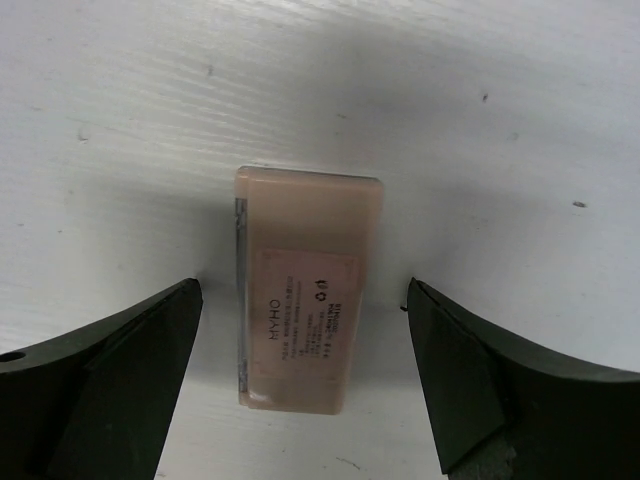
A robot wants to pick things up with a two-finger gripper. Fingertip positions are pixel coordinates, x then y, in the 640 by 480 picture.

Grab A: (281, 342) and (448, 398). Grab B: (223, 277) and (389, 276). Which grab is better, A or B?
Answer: B

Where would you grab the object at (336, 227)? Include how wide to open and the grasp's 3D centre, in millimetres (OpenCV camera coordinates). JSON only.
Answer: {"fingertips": [[219, 297], [386, 312]], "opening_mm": 65, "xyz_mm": [-7, 23, 153]}

